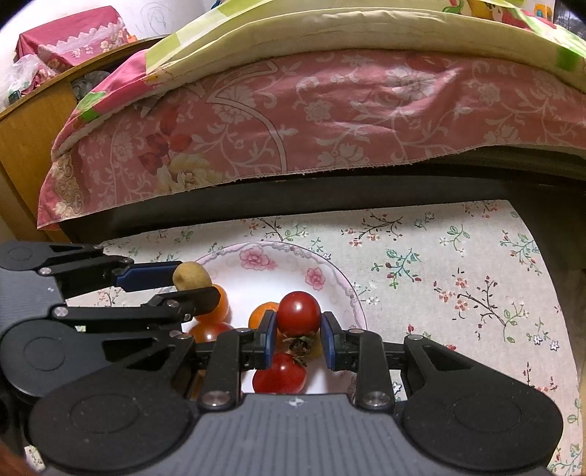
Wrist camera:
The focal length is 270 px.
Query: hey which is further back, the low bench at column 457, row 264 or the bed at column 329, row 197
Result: The bed lies farther out.
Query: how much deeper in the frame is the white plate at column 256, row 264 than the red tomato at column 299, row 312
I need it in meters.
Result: Just about 0.095 metres.
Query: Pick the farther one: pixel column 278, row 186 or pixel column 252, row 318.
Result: The farther one is pixel column 278, row 186.
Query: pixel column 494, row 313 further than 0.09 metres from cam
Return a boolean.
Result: True
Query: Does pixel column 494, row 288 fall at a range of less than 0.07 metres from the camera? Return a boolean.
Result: False
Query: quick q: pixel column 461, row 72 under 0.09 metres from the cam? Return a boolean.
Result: False
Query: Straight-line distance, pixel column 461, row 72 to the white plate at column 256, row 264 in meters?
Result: I get 0.242 metres.
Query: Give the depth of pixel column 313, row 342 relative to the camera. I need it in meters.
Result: I'd say 0.157 metres.
